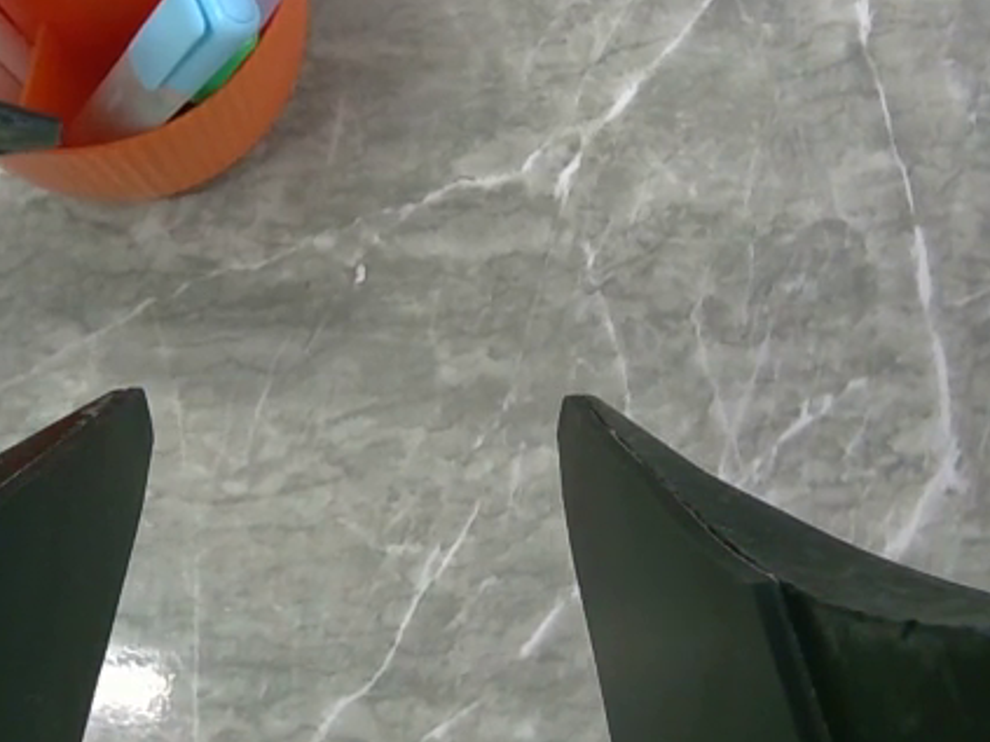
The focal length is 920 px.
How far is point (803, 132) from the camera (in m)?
0.37
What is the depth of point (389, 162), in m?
0.38
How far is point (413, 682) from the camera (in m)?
0.34
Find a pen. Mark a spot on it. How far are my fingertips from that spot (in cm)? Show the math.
Where the fingertips would meet: pixel (347, 414), depth ≈ 14.9 cm
Pen: pixel (204, 22), depth ≈ 23.2 cm
Ahead = object depth - fingertip depth = 23.2 - 14.9 = 8.3 cm
Right of the fingertips ≈ -3.9 cm
Down from the fingertips ≈ -8.9 cm
Distance = √(ahead² + right² + down²) = √(8.3² + (-3.9)² + (-8.9)²) = 12.8 cm
